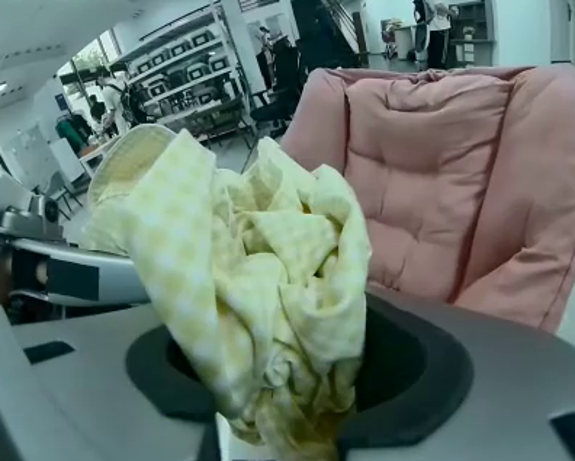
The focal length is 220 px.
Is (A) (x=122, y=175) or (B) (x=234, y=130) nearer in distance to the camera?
(A) (x=122, y=175)

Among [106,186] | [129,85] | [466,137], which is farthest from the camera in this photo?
[129,85]

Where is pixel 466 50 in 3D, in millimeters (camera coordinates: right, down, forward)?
(2568, -2385, 1849)

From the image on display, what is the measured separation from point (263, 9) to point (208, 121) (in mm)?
2619

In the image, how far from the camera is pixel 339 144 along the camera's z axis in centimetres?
52.7

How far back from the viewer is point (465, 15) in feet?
5.18

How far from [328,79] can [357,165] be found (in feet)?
0.82

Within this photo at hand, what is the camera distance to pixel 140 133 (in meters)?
0.12

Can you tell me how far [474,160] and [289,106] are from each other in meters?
2.19

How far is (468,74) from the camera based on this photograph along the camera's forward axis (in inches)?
11.27

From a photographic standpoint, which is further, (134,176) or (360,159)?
(360,159)

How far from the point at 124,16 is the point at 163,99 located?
1.80 meters

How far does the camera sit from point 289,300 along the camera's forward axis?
87 millimetres

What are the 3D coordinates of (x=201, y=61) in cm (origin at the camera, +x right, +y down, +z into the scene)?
(-128.4, -230.8, 242.0)

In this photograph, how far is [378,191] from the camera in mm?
504

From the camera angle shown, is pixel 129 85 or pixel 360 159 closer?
pixel 360 159

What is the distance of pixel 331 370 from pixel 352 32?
5589 millimetres

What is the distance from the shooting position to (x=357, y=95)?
451 millimetres

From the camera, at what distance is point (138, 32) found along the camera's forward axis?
7.872 ft

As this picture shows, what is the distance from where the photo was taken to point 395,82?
39.3 centimetres

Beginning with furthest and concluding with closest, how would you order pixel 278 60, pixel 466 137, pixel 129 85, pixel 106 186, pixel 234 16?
1. pixel 129 85
2. pixel 234 16
3. pixel 278 60
4. pixel 466 137
5. pixel 106 186

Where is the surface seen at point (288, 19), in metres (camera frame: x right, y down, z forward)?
(-0.039, -3.939, 2.969)

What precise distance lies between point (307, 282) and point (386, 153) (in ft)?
1.56
